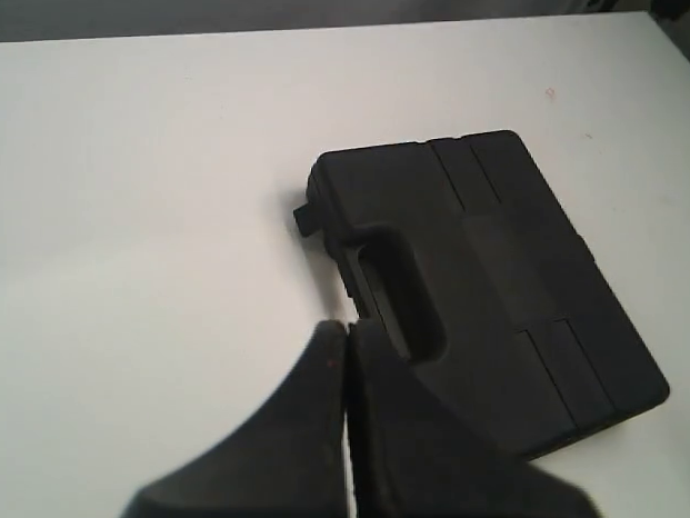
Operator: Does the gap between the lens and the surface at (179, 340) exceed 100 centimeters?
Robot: nope
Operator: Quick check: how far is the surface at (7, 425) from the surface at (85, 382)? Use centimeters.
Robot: around 5.0 centimeters
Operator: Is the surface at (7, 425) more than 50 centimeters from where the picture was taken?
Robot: nope
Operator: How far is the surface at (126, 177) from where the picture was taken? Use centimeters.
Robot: around 46.3 centimeters
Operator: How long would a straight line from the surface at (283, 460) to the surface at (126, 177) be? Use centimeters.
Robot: around 44.6 centimeters
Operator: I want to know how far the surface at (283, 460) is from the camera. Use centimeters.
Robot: around 6.5 centimeters
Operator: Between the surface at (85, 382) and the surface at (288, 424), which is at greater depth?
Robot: the surface at (85, 382)
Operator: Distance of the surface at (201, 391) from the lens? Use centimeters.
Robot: around 40.1 centimeters
